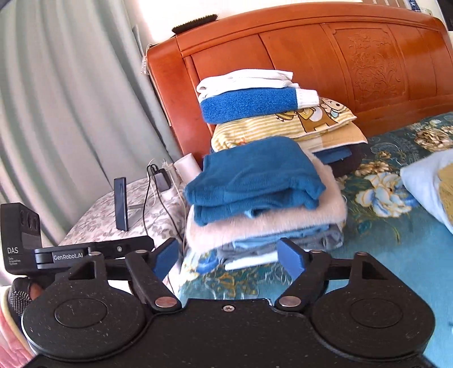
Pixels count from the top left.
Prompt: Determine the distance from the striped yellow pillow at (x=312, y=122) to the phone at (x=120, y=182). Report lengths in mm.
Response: 559

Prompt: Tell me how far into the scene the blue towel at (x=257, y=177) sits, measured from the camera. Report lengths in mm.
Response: 340

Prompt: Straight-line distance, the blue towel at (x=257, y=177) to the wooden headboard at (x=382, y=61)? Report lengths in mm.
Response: 837

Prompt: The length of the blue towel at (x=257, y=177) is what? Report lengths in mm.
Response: 226

